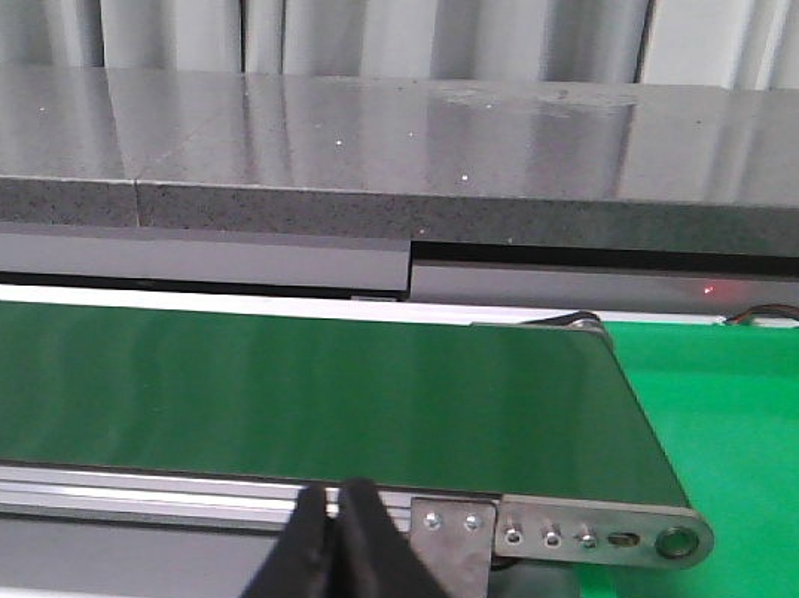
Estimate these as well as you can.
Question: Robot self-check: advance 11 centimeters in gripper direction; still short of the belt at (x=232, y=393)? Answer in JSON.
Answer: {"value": true}

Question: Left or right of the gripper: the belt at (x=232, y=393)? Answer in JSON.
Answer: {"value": "left"}

